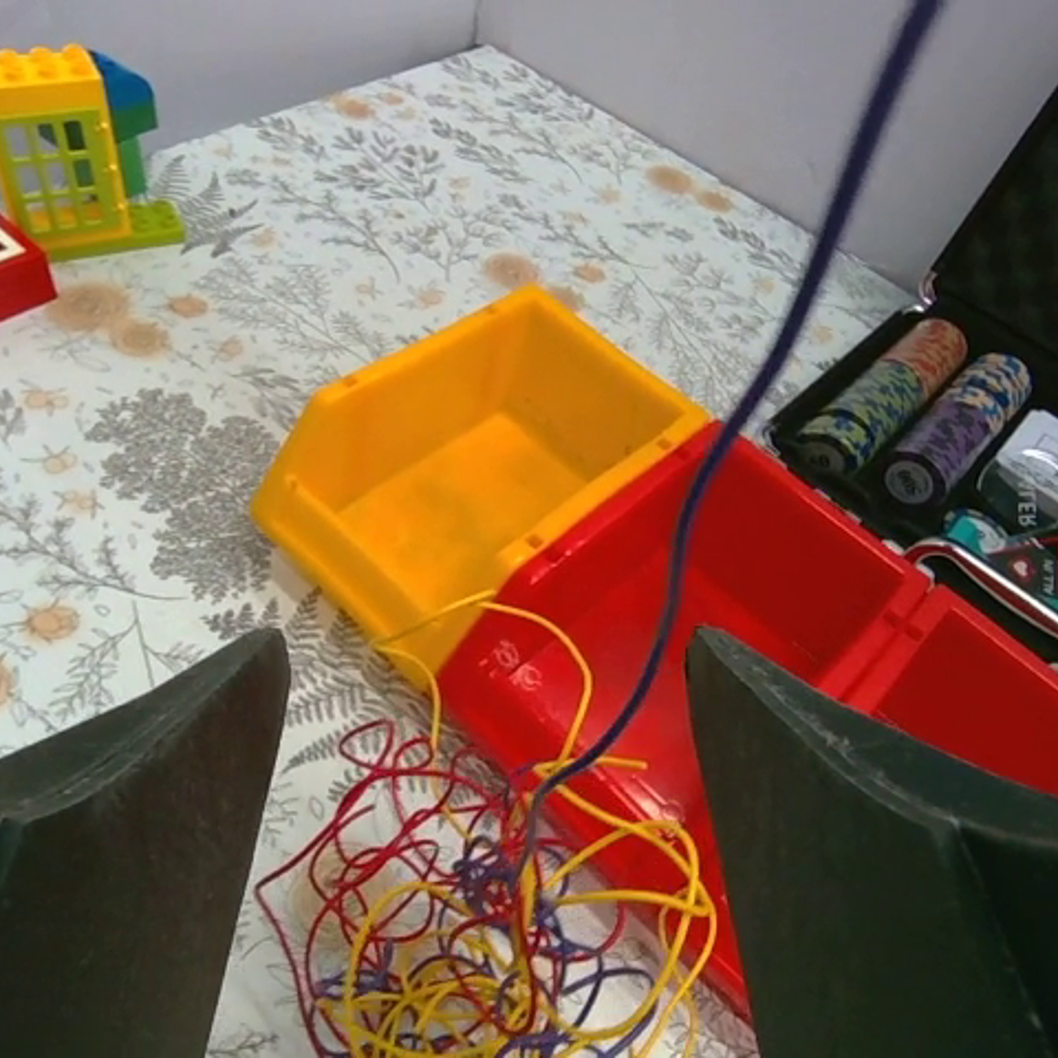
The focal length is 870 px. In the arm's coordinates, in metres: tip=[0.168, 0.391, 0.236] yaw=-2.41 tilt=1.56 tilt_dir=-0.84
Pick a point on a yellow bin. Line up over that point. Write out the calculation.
Yellow bin: pixel (450, 457)
Where the gripper would land: (404, 964)
Error right in the picture: about 0.008 m
Error up in the picture: about 0.251 m
Picture right, in the arm's axes = (cos(yaw), sin(yaw)) = (cos(-2.41), sin(-2.41)) = (-0.744, -0.668)
Picture up, in the arm's axes = (-sin(yaw), cos(yaw)) = (0.668, -0.744)
Move = error right * picture right + error up * picture up = 0.008 * (-0.744, -0.668) + 0.251 * (0.668, -0.744) = (0.162, -0.192) m
New position = tip + move = (0.168, 0.391) + (0.162, -0.192) = (0.330, 0.199) m
Distance to move = sqrt(0.162^2 + (-0.192)^2) = 0.251 m
Lined up already (within 0.02 m)? 0.251 >= 0.02, so no
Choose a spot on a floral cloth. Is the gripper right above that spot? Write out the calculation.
Floral cloth: pixel (23, 541)
Where the gripper would land: (404, 964)
Error right in the picture: about -0.188 m
Error up in the picture: about 0.172 m
Picture right, in the arm's axes = (cos(yaw), sin(yaw)) = (cos(-2.41), sin(-2.41)) = (-0.744, -0.668)
Picture up, in the arm's axes = (-sin(yaw), cos(yaw)) = (0.668, -0.744)
Move = error right * picture right + error up * picture up = -0.188 * (-0.744, -0.668) + 0.172 * (0.668, -0.744) = (0.255, -0.002) m
New position = tip + move = (0.168, 0.391) + (0.255, -0.002) = (0.423, 0.389) m
Distance to move = sqrt(0.255^2 + (-0.002)^2) = 0.255 m
Lined up (within 0.02 m)? 0.255 >= 0.02, so no
